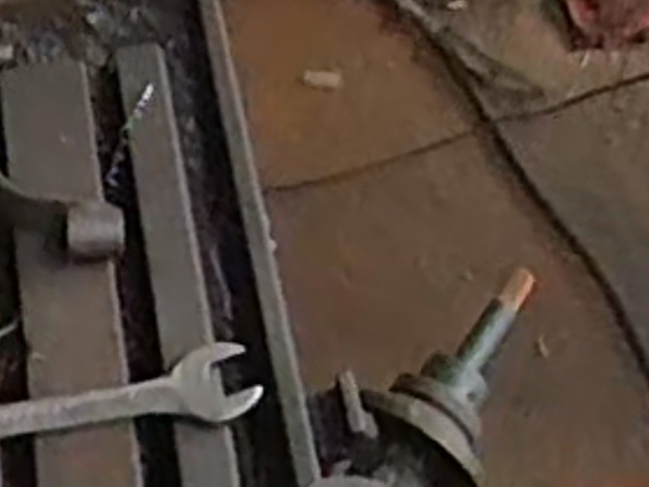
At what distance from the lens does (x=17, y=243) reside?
0.649 meters

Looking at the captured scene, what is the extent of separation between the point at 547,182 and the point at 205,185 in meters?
1.092

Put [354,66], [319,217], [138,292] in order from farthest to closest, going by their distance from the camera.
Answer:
1. [354,66]
2. [319,217]
3. [138,292]

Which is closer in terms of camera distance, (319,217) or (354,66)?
(319,217)

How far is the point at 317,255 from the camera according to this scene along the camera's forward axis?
5.336 feet

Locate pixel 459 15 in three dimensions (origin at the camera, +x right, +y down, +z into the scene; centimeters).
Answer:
(18.9, -32.2, 190.4)

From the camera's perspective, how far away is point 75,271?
0.640m

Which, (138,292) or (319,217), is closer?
(138,292)

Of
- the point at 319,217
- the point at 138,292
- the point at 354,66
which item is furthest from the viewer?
the point at 354,66

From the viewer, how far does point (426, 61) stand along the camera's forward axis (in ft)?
6.116

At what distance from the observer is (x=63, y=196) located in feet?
2.120

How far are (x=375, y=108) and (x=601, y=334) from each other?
17.28 inches

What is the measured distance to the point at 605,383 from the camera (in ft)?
5.339

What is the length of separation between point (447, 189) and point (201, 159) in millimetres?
951

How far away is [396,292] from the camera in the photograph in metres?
1.663

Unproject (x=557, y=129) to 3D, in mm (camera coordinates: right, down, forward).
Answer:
(292, -144, 1717)

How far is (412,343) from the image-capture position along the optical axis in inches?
67.60

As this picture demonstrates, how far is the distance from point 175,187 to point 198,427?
0.129m

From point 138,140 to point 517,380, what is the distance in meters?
0.964

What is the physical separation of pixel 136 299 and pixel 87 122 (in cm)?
11.8

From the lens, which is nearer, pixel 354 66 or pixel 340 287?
pixel 340 287

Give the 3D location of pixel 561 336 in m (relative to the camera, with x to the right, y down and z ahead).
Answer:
(0.279, 0.109, 1.621)

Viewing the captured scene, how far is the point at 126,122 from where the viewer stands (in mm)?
701
